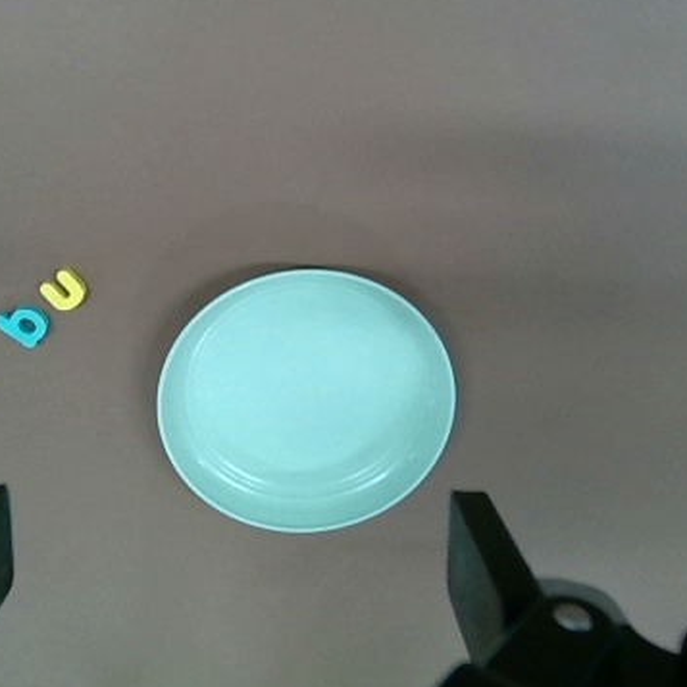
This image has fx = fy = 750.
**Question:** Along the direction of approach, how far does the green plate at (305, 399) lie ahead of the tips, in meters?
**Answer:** 0.346 meters

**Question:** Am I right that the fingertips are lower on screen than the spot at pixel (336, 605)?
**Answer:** No

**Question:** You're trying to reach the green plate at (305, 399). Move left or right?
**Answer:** Right

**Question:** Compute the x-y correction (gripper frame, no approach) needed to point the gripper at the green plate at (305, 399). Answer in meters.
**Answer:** Right: 0.028 meters / down: 0.094 meters

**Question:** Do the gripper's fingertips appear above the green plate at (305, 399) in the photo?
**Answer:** No

